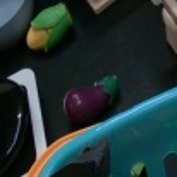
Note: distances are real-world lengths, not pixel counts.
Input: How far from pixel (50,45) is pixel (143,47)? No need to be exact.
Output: 164 millimeters
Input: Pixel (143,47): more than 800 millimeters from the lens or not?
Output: no
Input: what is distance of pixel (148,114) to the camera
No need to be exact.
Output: 228 millimeters
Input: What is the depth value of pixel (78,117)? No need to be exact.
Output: 386 millimeters
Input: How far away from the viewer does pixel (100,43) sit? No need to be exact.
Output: 481 millimeters
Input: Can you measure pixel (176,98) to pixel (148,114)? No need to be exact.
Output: 26 millimeters
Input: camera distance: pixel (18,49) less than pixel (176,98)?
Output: no
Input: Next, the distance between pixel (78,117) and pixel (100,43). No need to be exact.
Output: 135 millimeters
